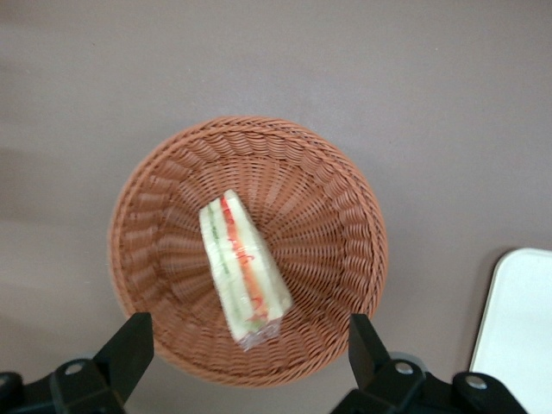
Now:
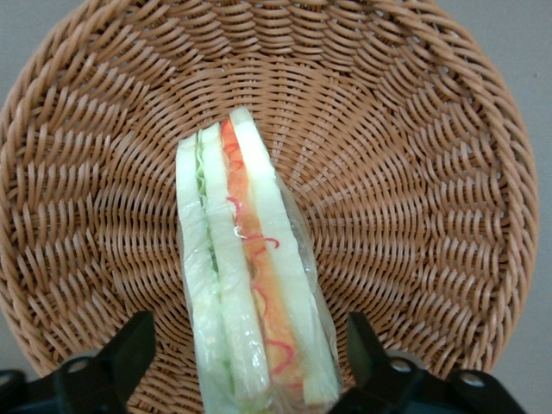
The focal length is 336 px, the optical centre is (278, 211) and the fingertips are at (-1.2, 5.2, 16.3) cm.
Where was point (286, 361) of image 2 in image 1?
[260, 305]
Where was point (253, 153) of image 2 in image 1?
[238, 214]
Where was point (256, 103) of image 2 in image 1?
[237, 182]
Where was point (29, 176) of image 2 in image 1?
[127, 238]
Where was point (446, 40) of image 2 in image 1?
[323, 149]
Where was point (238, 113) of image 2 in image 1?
[228, 193]
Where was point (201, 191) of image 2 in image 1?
[215, 236]
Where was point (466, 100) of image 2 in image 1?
[338, 174]
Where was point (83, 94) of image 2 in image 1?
[148, 193]
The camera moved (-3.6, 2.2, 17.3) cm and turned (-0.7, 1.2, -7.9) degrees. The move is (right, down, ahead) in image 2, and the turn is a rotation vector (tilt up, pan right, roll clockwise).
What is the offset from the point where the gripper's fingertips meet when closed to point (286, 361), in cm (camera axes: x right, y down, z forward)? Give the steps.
Same point in image 1: (260, 305)
Lens distortion: small
With the camera's turn undone = (260, 305) rotated by (0.7, -1.2, 7.9) degrees = (241, 297)
Parallax in y = 297 - 361 = -64 px
Pixels from centre = 297 - 211 = 86 px
Depth = (focal length * move down - pixels from centre * move ahead) / parallax = (336 * 2.2 - 86 * 17.3) / (-64) = (739.2 - 1487.8) / (-64) = -748.6 / (-64) = 11.7 cm
Right of the camera = (x - centre x) * depth / focal length = (286 - 278) * 11.7 / 336 = 0.3 cm
Down from the camera = (y - centre y) * depth / focal length = (361 - 211) * 11.7 / 336 = 5.2 cm
From the fingertips = (right, down, depth) - fingertips = (0.3, 5.2, 11.7) - (-1.2, 5.2, 16.3) = (1.5, 0.0, -4.6) cm
Between the fingers? maybe
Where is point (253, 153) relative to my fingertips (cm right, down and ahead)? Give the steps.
Same point in image 1: (238, 214)
Lens distortion: small
With the camera's turn undone = (238, 214) rotated by (0.7, -1.2, 7.9) degrees = (231, 204)
Parallax in y = 204 - 153 = 51 px
Pixels from centre = 204 - 211 = -7 px
Depth = (focal length * move down - pixels from centre * move ahead) / parallax = (336 * 2.2 - (-7) * 17.3) / 51 = (739.2 - (-121.1)) / 51 = 860.3 / 51 = 16.9 cm
Right of the camera = (x - centre x) * depth / focal length = (253 - 278) * 16.9 / 336 = -1.3 cm
Down from the camera = (y - centre y) * depth / focal length = (153 - 211) * 16.9 / 336 = -2.9 cm
From the fingertips = (right, down, depth) - fingertips = (-1.3, -2.9, 16.9) - (-1.2, 5.2, 16.3) = (-0.1, -8.1, 0.6) cm
Between the fingers? no
